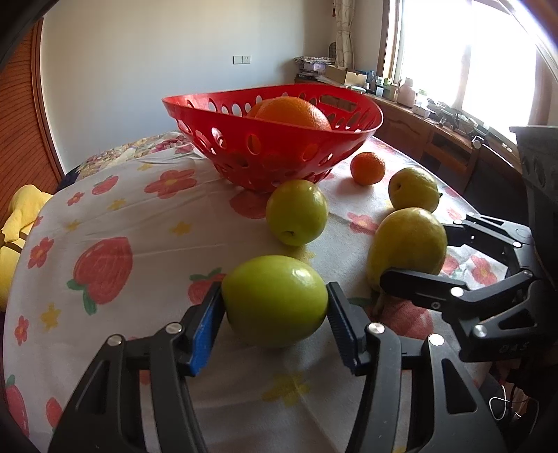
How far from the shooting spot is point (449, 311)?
7.7 cm

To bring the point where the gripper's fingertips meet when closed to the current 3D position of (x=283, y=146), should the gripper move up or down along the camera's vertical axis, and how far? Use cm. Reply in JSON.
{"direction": "up", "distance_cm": 9.4}

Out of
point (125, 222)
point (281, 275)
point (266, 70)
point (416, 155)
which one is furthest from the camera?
point (266, 70)

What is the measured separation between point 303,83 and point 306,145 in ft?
7.08

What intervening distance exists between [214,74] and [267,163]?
78.04 inches

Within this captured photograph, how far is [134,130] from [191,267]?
80.23 inches

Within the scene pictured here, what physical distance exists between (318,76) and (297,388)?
85.86 inches

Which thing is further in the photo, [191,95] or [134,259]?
[191,95]

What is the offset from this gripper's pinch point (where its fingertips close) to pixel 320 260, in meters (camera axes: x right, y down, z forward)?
(0.035, -0.012, 0.034)

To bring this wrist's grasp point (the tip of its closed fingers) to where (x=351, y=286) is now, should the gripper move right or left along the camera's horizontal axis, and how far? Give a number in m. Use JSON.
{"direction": "right", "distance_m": 0.056}

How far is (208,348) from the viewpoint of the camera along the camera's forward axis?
0.08 meters

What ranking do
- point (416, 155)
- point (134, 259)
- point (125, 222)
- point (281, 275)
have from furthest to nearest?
1. point (416, 155)
2. point (125, 222)
3. point (134, 259)
4. point (281, 275)

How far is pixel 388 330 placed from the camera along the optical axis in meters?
0.07

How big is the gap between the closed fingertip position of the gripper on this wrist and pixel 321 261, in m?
0.05

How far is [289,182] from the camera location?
16.0 centimetres

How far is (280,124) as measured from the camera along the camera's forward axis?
0.399 ft

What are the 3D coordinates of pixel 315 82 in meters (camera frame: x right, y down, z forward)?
(0.367, -1.390, 1.616)

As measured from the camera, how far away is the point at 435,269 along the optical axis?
10.8 cm

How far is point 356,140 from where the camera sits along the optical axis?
15.6 centimetres

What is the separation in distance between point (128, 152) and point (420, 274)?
4.192 ft

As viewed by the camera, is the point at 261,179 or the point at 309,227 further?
the point at 261,179

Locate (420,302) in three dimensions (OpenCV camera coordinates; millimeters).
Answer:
(78, 39, 92)

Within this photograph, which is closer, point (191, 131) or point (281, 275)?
point (281, 275)

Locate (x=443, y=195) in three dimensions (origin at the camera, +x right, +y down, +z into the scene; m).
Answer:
(0.262, -0.056, 0.257)

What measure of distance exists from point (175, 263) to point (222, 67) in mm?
2049

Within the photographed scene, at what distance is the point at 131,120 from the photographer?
55.00 inches

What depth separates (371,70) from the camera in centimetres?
136.8
